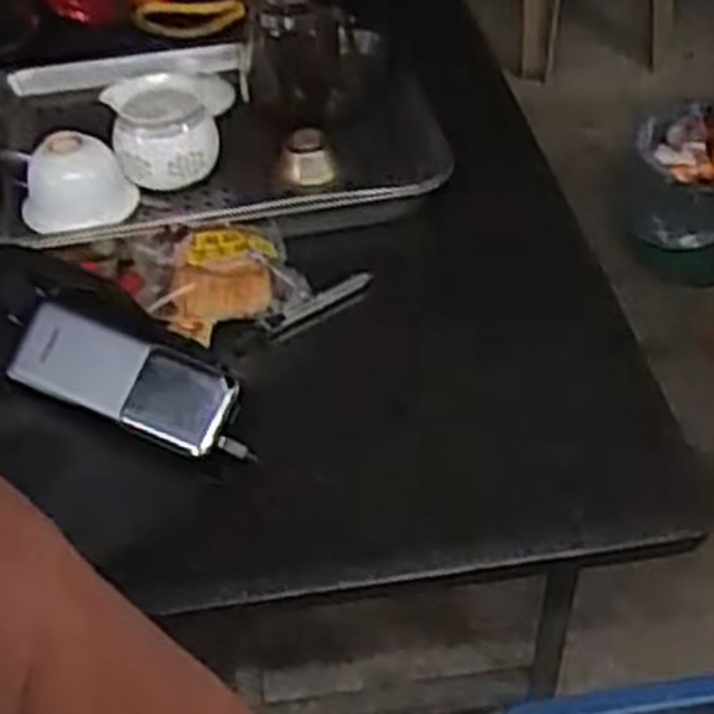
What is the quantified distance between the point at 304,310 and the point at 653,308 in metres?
0.839

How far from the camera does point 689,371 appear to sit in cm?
135.9

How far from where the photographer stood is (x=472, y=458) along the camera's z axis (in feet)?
2.193

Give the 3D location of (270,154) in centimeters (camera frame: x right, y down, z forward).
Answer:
(-7.0, -16.2, 90.4)

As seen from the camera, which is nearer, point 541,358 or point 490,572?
point 490,572

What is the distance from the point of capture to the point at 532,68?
1.921 meters

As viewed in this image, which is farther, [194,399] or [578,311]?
[578,311]

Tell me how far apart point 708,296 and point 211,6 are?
0.838 m

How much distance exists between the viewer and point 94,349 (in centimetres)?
62.1

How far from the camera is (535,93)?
1944 millimetres

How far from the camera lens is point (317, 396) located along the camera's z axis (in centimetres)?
71.4

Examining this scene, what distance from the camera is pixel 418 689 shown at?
0.972 m

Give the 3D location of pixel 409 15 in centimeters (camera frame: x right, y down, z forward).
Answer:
(4.6, -29.9, 99.1)

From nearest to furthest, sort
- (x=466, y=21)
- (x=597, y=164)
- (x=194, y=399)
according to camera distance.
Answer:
(x=194, y=399), (x=466, y=21), (x=597, y=164)

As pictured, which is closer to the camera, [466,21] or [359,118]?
[359,118]

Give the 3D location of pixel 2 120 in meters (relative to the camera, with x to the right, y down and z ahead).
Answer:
(-0.277, -0.184, 0.880)

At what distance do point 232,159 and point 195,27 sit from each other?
16.4 cm

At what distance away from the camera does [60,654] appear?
191 mm

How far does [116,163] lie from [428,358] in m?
0.260

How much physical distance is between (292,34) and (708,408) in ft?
2.613

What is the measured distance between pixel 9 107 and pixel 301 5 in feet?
0.908

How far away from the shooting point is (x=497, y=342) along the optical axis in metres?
0.760

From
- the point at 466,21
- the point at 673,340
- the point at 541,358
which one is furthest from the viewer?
the point at 673,340
